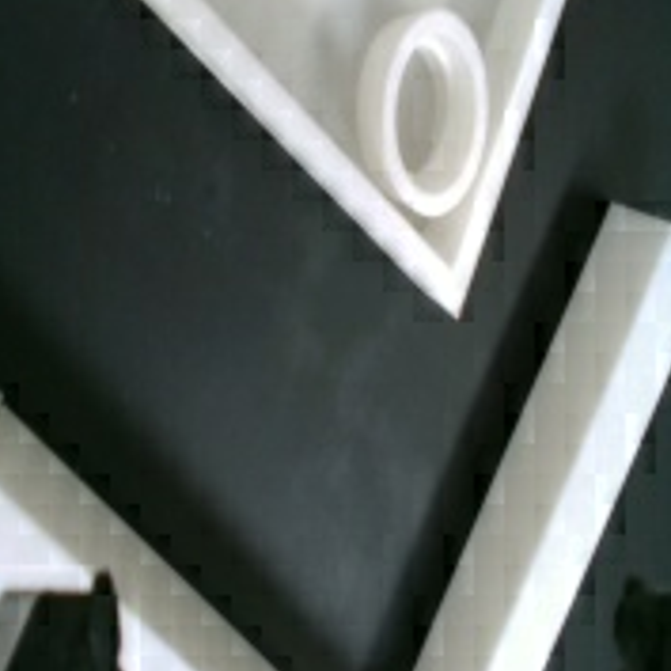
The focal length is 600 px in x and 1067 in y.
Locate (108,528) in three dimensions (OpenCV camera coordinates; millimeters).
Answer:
(-67, 32, 176)

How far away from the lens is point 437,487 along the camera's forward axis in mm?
222

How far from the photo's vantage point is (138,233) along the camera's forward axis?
0.590ft

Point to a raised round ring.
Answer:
(430,108)

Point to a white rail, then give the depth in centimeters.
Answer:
(600, 430), 20.5 centimeters

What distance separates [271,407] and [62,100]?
82 millimetres

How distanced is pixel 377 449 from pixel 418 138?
6.3 cm

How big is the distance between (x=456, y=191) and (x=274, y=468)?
0.080 metres

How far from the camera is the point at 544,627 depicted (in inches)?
8.21

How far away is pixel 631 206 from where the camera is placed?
0.229 meters

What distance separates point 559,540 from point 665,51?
111 mm

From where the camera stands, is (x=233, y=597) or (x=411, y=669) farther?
(x=411, y=669)

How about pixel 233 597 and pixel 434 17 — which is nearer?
pixel 434 17

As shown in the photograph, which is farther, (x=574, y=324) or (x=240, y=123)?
(x=574, y=324)

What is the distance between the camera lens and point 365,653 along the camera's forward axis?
22.2 cm

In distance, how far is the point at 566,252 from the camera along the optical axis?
0.224 m

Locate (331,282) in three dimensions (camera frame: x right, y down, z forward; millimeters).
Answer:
(-1, -10, 200)

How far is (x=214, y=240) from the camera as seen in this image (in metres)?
0.187

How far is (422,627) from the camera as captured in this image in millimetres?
228
